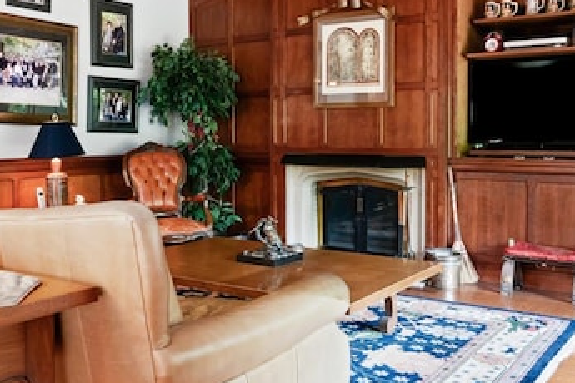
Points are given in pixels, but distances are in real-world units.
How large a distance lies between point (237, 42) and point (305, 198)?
65.6 inches

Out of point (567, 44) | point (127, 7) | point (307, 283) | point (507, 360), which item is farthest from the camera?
point (127, 7)

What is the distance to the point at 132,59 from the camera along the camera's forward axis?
609cm

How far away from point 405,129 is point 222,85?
175 cm

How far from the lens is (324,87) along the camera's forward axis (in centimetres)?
577

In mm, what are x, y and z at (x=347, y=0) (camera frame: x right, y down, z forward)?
(504, -1615, 5616)

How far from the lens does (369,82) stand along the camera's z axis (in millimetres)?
5556

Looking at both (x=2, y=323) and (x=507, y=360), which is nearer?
(x=2, y=323)

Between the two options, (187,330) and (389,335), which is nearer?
(187,330)

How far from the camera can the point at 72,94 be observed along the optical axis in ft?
18.2

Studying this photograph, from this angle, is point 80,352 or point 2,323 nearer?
point 2,323

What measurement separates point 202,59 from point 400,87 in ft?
6.12

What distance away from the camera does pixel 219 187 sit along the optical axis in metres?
6.24

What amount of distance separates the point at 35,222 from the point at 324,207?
14.7 ft

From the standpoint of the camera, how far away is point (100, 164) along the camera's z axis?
19.1 ft

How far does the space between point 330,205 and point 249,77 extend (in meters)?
1.47

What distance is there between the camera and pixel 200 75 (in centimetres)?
595

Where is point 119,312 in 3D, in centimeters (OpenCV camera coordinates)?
(-40, 29, 158)

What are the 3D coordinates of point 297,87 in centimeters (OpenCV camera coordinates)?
(9, -94, 595)

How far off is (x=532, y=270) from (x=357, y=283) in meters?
2.45

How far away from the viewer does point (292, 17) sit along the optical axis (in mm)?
5944

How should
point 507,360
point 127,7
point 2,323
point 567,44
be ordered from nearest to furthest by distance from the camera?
point 2,323 < point 507,360 < point 567,44 < point 127,7

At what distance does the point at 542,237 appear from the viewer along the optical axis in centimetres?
497
